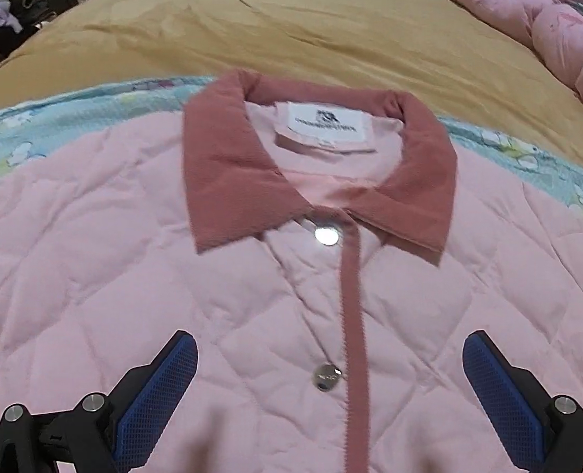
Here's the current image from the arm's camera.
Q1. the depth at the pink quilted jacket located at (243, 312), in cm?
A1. 18.0 centimetres

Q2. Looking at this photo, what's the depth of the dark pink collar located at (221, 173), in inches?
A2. 8.6 inches

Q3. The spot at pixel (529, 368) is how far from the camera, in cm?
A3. 15.5 centimetres

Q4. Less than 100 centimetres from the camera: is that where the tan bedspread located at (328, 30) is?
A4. yep

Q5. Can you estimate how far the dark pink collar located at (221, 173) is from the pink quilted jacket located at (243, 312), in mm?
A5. 96 millimetres

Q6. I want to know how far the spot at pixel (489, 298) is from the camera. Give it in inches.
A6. 7.3 inches

